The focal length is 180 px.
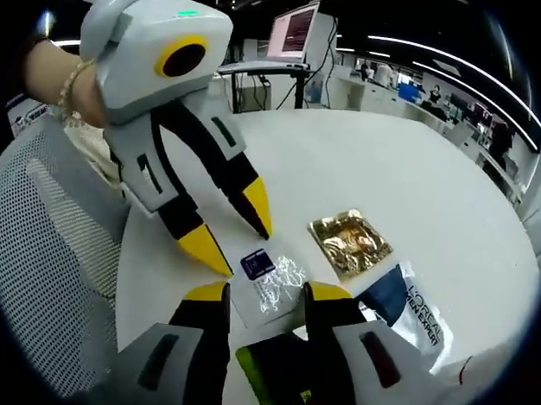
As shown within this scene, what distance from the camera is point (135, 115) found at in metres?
0.08

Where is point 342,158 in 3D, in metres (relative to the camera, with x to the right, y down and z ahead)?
(0.113, -0.069, 0.266)

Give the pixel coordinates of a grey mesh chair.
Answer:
(46, 256)

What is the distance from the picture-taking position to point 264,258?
142 millimetres

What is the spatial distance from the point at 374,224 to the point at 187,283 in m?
0.18

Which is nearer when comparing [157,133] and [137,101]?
[137,101]

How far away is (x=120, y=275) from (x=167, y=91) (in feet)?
0.52

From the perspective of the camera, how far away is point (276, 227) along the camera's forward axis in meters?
0.17

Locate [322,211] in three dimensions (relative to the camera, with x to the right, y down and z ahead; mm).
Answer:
(53, 10, 181)

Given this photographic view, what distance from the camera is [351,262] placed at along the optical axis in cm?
13.8

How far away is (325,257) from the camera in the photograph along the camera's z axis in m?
0.14

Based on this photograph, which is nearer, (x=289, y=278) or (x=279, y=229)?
(x=289, y=278)

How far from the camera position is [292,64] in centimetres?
42.3

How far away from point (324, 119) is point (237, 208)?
1.249 feet

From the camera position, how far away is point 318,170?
0.24m

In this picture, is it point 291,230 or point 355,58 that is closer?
point 291,230

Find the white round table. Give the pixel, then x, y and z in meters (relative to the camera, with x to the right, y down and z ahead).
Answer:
(365, 161), at (0.157, -0.068, 0.266)

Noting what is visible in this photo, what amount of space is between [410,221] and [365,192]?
2.75 inches

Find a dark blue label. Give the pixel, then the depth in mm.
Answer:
(257, 264), 137 mm

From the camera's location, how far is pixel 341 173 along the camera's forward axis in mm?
234

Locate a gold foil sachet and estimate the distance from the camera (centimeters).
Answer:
(349, 241), 15.4 centimeters

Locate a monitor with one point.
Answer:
[291, 31]
